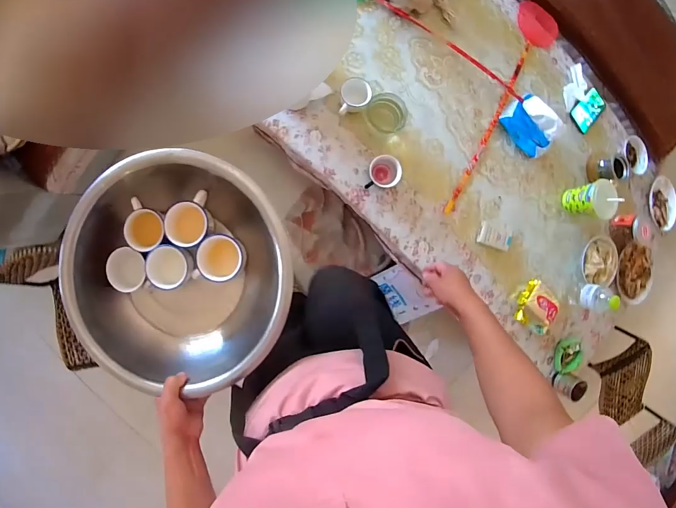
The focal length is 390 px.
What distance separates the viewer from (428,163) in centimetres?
89.7

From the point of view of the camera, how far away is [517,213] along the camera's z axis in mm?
929

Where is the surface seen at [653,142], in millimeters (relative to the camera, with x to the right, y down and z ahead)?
(1310, -437, 1145)

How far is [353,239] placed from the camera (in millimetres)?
1393

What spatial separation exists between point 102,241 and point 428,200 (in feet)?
2.306

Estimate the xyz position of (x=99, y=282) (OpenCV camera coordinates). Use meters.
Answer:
(-0.374, 0.047, 0.526)

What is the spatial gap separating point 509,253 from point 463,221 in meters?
0.154

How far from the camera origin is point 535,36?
90.0 centimetres

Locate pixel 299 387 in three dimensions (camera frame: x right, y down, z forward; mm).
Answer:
(-45, 162, 452)

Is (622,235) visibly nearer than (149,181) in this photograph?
No

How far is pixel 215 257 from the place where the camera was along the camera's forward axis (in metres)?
0.601

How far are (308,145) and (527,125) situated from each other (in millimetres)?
546

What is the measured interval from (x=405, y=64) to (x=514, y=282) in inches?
24.47

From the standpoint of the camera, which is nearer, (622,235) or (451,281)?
(451,281)

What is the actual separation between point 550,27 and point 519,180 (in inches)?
20.29

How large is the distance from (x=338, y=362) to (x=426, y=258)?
0.492 meters

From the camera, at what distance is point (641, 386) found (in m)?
1.340

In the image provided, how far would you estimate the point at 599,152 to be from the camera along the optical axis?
0.932 meters

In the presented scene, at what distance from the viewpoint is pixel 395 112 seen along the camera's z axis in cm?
81.2

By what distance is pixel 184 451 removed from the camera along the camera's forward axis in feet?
1.499
